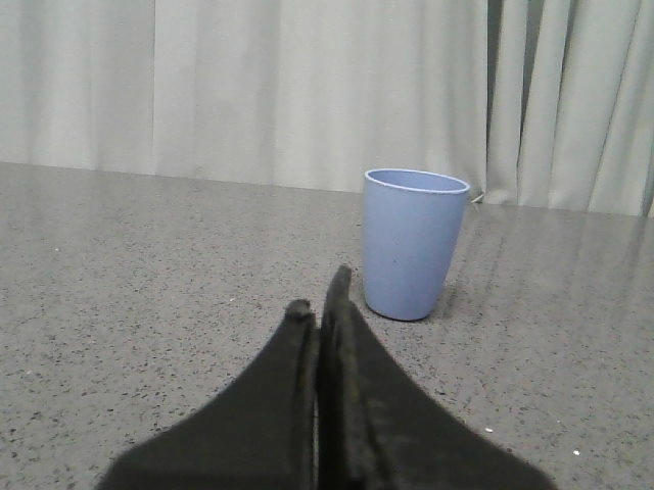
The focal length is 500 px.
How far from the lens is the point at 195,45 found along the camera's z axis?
720 millimetres

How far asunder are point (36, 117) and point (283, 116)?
36.4 cm

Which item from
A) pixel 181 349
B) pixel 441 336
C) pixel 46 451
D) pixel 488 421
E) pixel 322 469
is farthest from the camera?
pixel 441 336

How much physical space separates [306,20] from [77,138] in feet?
1.258

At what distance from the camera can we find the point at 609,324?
0.414 m

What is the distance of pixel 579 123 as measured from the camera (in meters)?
0.789

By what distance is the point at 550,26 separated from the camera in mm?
738

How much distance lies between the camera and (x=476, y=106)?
0.758 metres

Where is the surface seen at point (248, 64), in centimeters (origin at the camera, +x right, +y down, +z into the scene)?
(-11.5, -23.0, 73.3)

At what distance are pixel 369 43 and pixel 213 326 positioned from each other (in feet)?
1.732

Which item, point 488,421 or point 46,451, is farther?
point 488,421

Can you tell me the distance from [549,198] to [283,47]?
1.608 feet

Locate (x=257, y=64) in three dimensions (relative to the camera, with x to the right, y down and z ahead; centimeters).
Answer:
(-10.4, -23.0, 73.4)

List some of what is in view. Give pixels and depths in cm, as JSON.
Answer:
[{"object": "pale pleated curtain", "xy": [255, 91], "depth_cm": 74.6}, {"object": "matte light-blue tapered cup", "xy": [411, 242], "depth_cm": 35.5}]

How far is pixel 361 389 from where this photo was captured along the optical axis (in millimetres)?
79

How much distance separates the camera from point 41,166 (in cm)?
76.5

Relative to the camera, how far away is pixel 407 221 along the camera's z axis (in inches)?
13.74
